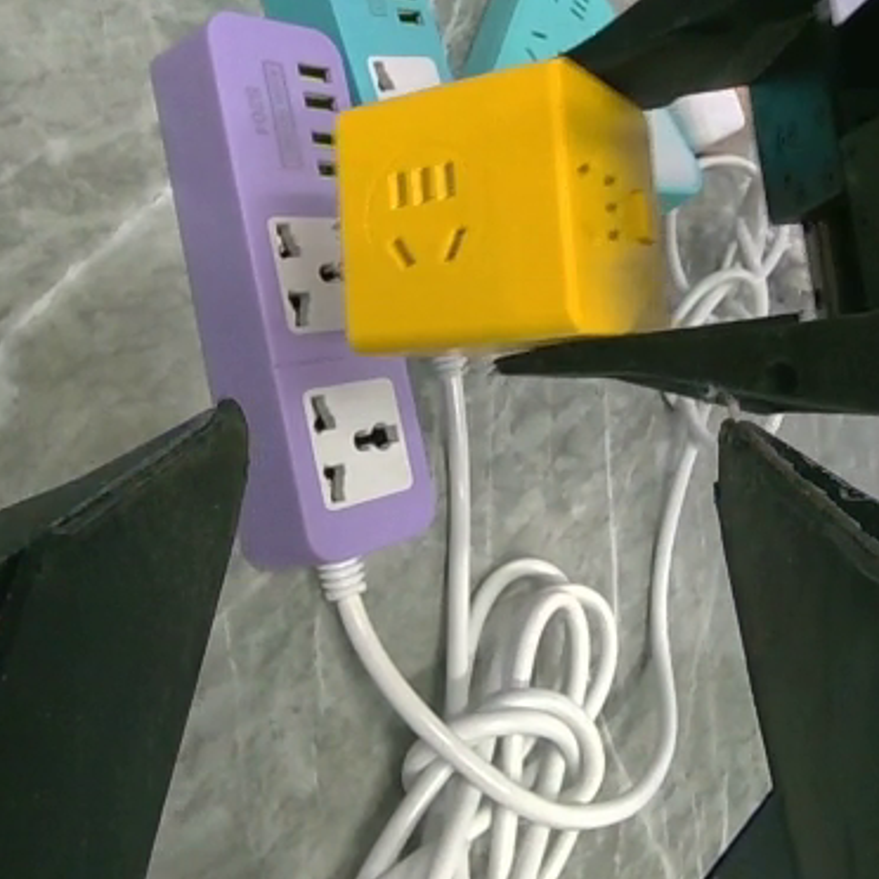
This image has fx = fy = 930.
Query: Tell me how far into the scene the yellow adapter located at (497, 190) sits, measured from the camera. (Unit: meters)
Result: roughly 0.195 meters
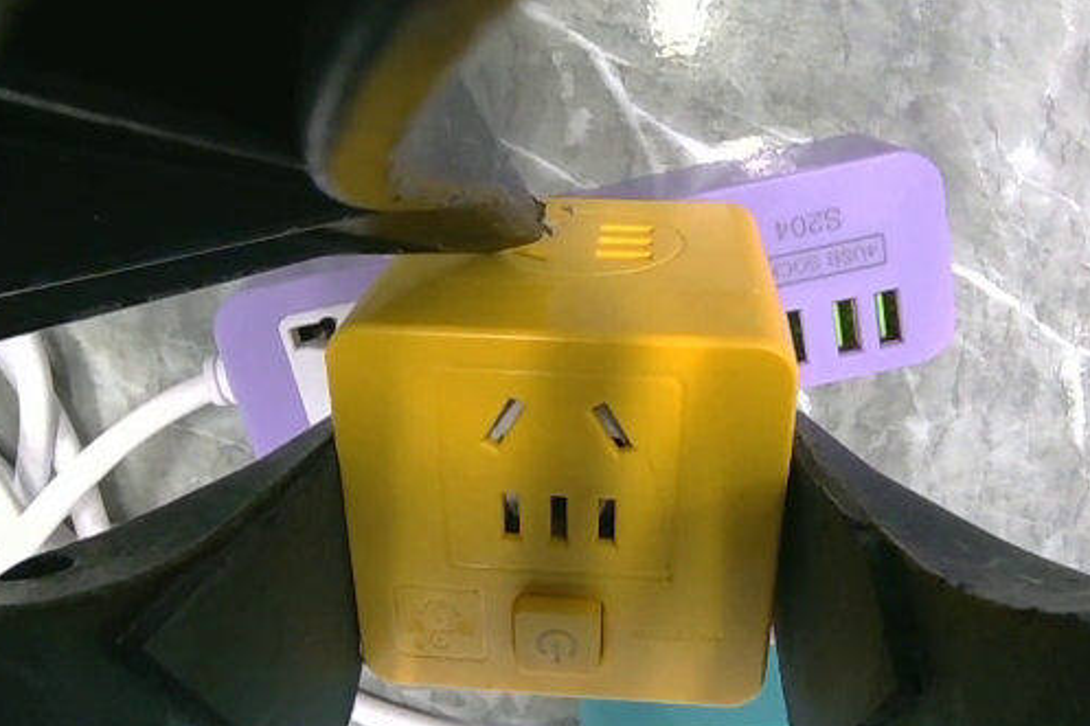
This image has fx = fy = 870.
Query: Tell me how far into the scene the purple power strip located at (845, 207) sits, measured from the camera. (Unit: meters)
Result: roughly 0.181 meters
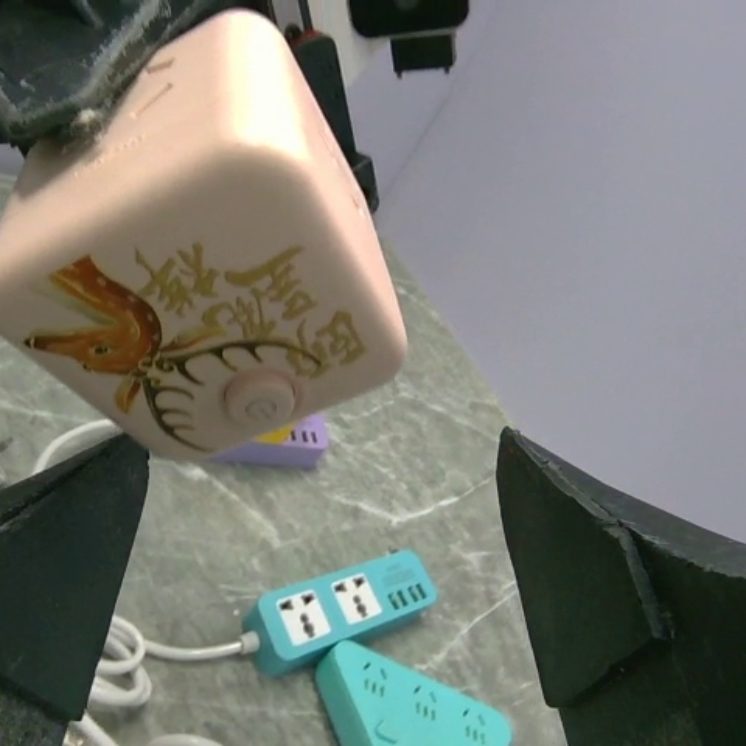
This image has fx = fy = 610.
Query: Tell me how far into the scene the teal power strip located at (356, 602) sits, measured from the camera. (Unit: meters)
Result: roughly 0.465 meters
